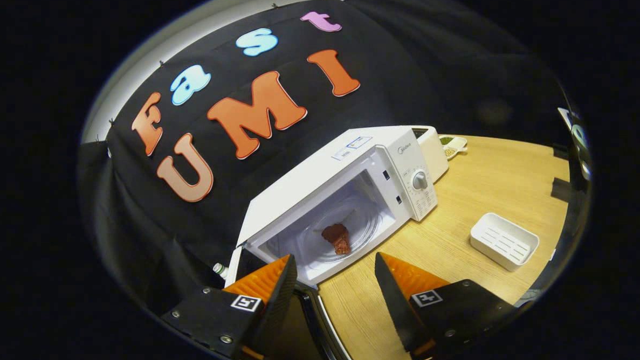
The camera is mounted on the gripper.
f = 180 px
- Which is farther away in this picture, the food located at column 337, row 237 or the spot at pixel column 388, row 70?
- the spot at pixel column 388, row 70
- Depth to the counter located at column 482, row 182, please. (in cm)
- 32.6 centimetres
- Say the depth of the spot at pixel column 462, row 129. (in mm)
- 760 millimetres
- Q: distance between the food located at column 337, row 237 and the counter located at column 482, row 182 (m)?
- 0.437 metres
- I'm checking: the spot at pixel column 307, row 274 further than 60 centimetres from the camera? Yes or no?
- no
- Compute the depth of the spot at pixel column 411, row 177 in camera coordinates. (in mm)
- 313 millimetres
